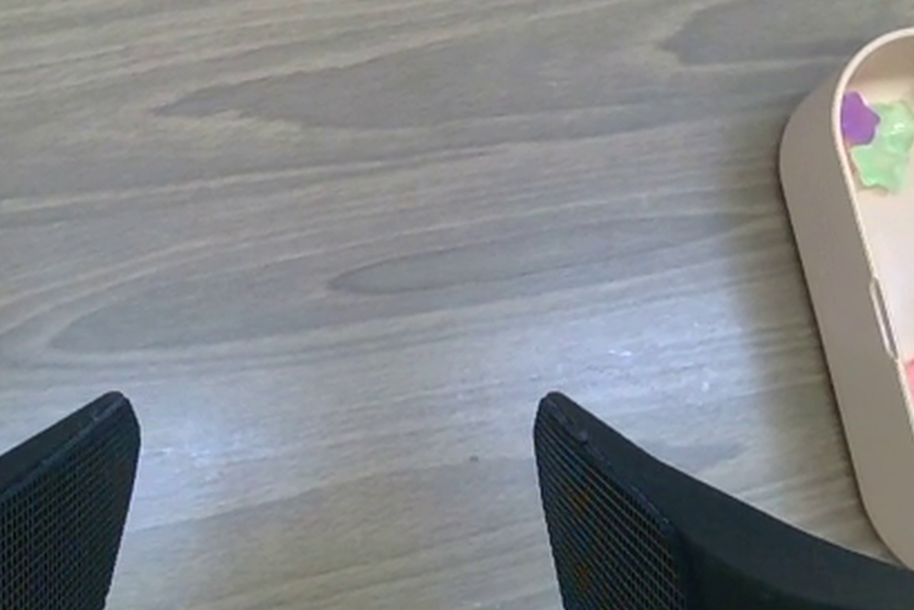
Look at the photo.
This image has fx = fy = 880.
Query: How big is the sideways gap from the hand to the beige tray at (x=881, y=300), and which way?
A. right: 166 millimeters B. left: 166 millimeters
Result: A. right: 166 millimeters
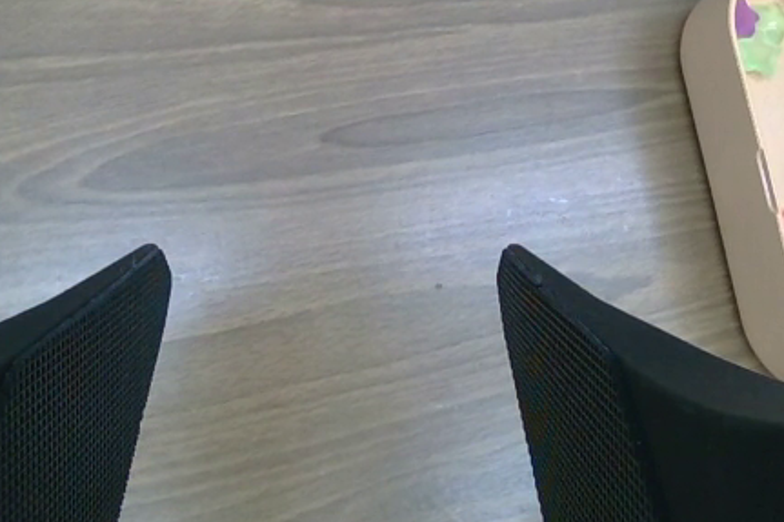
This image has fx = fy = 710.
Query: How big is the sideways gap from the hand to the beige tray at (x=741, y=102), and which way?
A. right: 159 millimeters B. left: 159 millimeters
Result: A. right: 159 millimeters
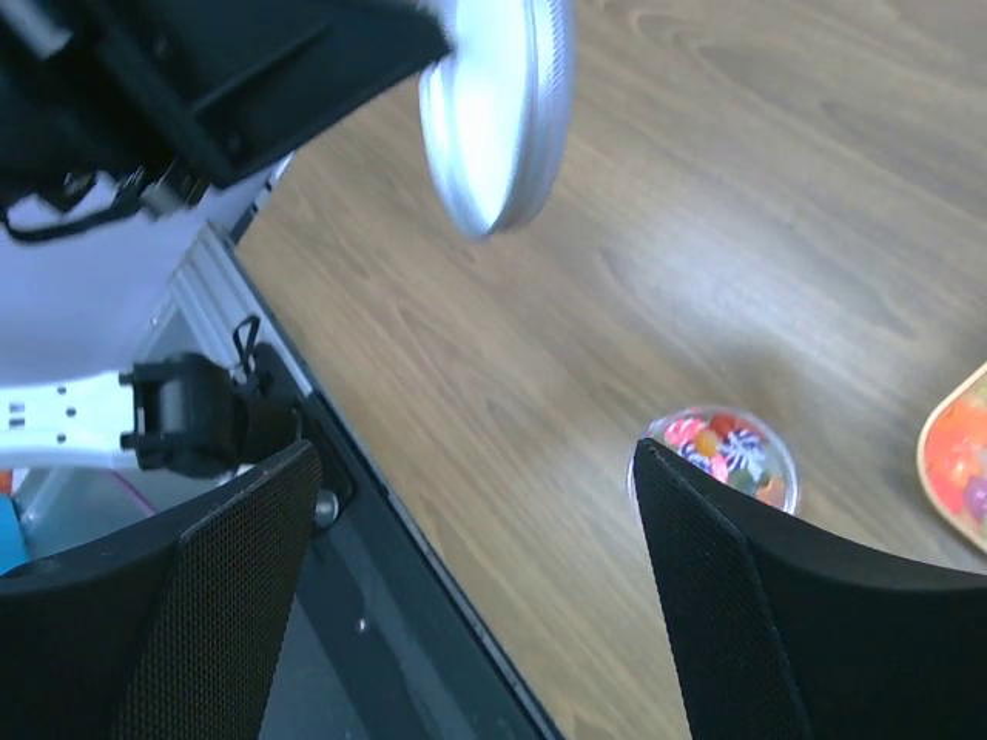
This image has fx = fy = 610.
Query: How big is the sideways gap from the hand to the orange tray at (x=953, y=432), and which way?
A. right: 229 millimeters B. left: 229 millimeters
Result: A. right: 229 millimeters
